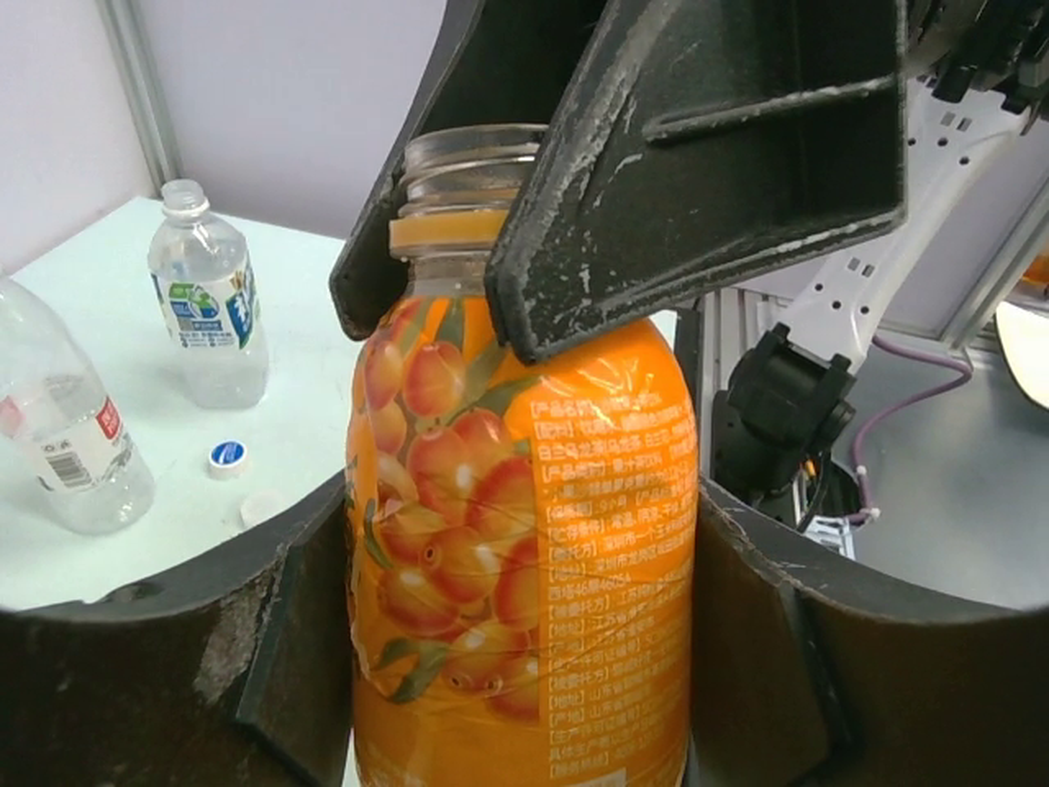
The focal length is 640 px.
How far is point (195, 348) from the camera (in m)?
0.517
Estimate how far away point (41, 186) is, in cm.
68.8
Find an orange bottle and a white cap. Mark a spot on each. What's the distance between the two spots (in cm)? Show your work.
Orange bottle: pixel (522, 499), depth ≈ 9.0 cm
White cap: pixel (259, 504), depth ≈ 49.3 cm
Offset across the image ≈ 21.9 cm
Depth offset = 49.3 - 9.0 = 40.3 cm
Total distance = √(offset across the image² + depth offset²) = √(21.9² + 40.3²) = 45.9 cm
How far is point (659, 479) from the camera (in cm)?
10.0
